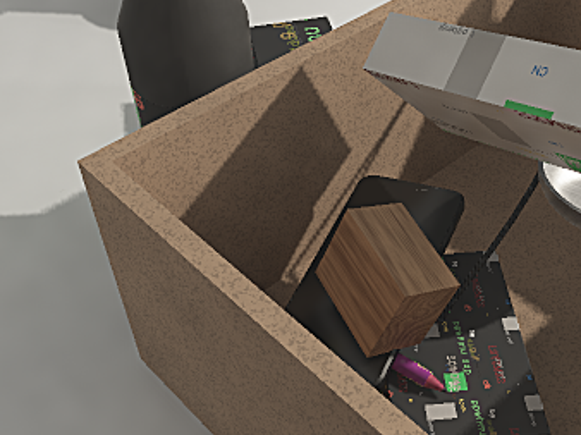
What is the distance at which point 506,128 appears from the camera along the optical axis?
438mm

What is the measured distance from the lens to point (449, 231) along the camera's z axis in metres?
0.51

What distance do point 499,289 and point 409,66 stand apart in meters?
0.16

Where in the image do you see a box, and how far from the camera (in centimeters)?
(550, 104), 38.0 centimeters

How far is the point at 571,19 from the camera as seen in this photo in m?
0.63

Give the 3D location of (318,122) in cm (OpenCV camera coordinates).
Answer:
(1.8, -6.0, 53.0)

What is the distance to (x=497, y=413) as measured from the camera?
1.480ft

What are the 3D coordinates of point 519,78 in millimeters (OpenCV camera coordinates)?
(111, -67, 396)

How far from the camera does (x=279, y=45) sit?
0.67 m

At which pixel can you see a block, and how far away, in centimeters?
(385, 277), 42.6 centimeters

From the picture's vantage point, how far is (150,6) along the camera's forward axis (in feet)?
1.53

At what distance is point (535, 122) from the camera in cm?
39.7

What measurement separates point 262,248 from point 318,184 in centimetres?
5.7

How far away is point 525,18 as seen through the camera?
2.071ft
